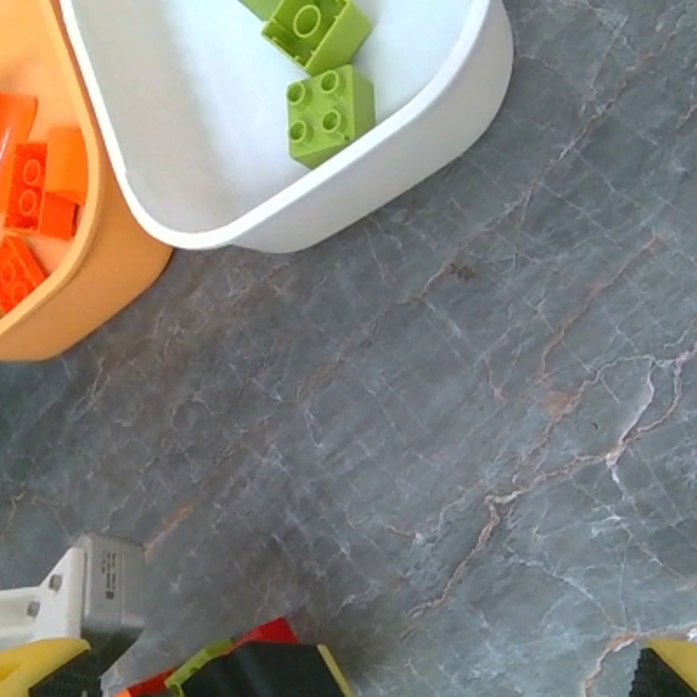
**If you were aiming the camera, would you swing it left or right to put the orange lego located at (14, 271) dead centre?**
Left.

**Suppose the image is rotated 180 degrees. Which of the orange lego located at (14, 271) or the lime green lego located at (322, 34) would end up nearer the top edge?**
The orange lego.

